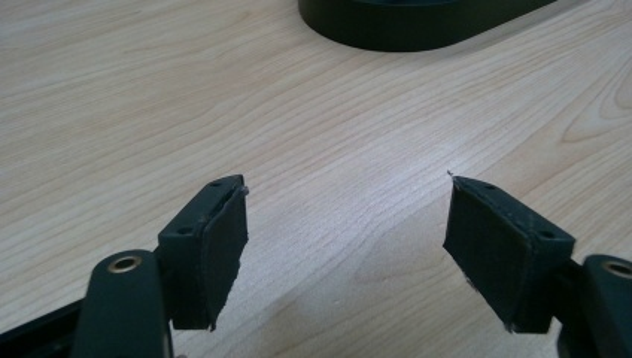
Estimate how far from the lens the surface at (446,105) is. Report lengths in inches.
approx. 7.2 in
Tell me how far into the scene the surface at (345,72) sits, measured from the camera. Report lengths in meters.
approx. 0.204 m
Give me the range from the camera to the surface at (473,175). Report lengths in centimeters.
approx. 15.2 cm
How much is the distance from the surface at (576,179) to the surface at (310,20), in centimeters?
approx. 18.8 cm
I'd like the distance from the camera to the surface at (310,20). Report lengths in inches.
approx. 9.1 in
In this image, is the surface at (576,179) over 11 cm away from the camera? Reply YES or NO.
YES
